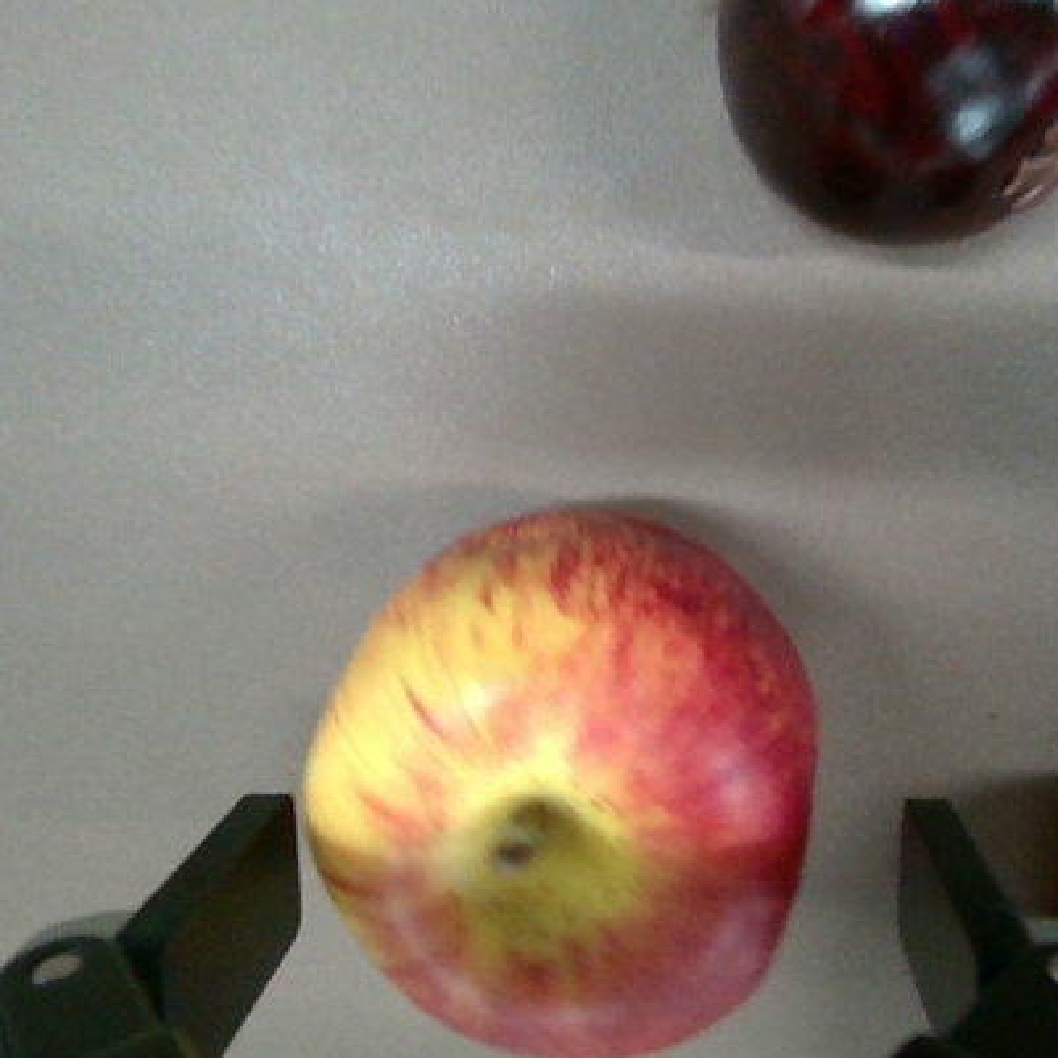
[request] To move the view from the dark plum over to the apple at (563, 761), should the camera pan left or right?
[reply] left
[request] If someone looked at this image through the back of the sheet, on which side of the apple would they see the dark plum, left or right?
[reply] left
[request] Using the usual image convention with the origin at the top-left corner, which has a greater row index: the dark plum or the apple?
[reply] the apple
